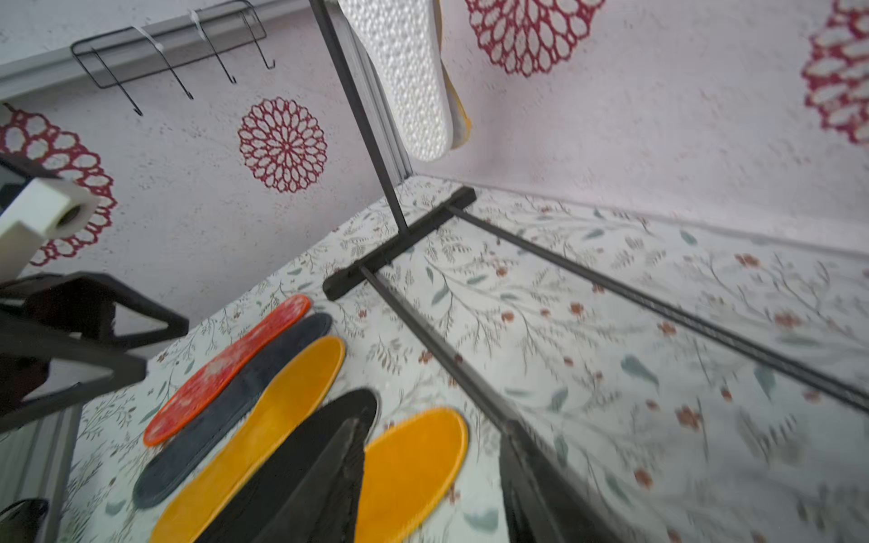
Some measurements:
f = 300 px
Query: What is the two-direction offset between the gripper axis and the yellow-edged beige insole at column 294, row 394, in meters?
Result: 0.163 meters left, 0.197 meters down
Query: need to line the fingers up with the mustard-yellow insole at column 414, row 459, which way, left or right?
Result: left
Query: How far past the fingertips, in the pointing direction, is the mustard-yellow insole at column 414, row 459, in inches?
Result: 4.3 inches
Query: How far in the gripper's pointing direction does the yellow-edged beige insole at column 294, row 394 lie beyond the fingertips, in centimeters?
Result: 19.2 centimeters
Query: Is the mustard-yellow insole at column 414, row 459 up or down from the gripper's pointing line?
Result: down
